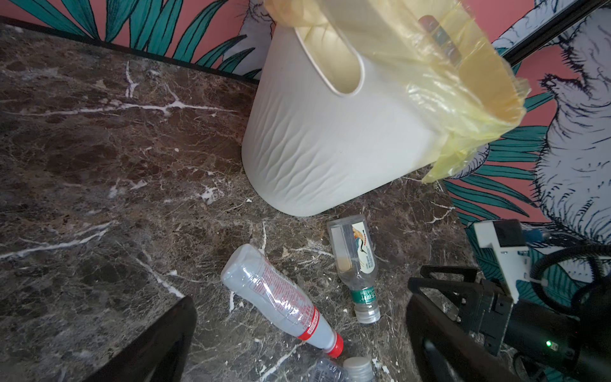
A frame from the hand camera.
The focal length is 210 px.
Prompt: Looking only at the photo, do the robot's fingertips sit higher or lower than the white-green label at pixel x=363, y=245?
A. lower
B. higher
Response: A

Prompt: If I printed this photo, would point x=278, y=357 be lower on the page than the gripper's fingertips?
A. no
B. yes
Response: B

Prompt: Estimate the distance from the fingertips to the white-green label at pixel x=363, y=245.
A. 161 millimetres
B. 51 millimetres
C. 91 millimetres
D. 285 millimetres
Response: D

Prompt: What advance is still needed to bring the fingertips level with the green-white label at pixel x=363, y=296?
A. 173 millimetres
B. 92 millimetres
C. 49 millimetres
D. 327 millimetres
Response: A

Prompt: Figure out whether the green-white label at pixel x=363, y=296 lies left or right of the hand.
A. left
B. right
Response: B

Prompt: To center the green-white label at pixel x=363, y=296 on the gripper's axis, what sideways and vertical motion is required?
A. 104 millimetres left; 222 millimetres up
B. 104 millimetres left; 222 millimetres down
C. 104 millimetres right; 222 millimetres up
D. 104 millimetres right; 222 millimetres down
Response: D

